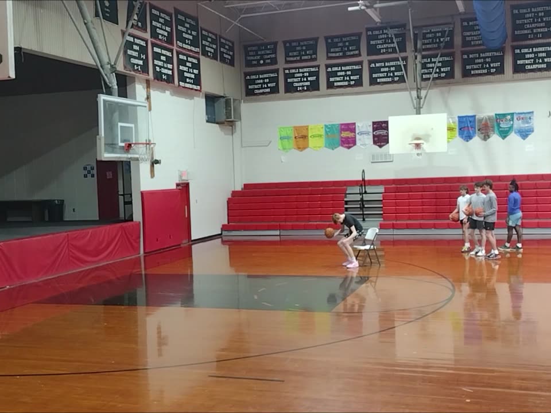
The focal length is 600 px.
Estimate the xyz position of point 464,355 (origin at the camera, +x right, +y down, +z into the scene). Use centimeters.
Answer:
(189, 150, 599)

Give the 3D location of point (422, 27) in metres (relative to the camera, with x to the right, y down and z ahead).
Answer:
(4.94, -6.02, 20.09)

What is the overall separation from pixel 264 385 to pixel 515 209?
9.75 metres

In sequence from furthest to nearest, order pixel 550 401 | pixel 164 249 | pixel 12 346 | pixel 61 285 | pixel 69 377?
pixel 164 249 > pixel 61 285 > pixel 12 346 > pixel 69 377 > pixel 550 401

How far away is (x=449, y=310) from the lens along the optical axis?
8.03 m

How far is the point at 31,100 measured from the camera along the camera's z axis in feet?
68.0

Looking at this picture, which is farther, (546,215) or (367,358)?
(546,215)

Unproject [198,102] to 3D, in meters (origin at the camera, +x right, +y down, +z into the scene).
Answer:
(-2.49, -3.36, 19.20)

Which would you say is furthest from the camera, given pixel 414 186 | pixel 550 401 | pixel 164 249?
pixel 414 186

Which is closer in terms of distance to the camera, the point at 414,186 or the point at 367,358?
the point at 367,358

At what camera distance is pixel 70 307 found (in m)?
9.23

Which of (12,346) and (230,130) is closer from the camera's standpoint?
(12,346)

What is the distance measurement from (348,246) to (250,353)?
19.3ft

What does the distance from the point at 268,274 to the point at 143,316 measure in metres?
3.79

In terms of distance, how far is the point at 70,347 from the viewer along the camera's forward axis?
6.89 metres

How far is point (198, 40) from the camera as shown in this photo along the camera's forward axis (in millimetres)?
18669

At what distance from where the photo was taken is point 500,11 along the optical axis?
590 inches

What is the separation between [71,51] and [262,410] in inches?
422

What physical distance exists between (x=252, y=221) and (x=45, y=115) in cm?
811

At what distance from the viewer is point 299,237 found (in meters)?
19.3

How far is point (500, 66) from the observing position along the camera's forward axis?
19605 mm

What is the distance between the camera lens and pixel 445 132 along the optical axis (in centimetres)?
1812

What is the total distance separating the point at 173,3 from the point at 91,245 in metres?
7.80
